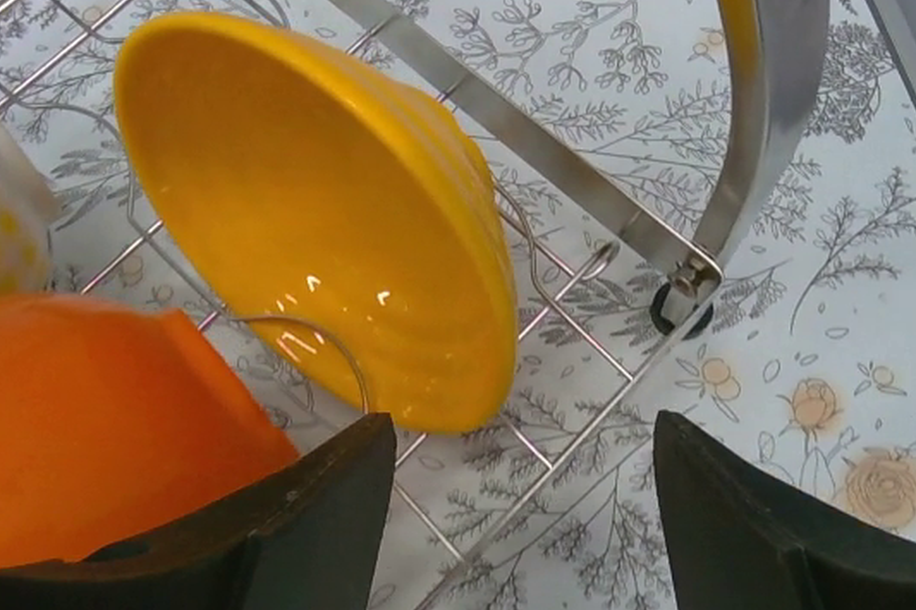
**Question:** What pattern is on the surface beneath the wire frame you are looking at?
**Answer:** It has a printed pattern of flowers, leaves and sprigs on a pale background.

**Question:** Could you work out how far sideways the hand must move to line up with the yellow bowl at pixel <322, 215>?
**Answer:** 5.7 cm to the left

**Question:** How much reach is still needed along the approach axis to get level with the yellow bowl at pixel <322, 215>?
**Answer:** approximately 6.8 cm

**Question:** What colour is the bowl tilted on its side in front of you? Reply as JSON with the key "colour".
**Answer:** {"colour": "yellow"}

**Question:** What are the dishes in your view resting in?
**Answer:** A metal wire dish rack

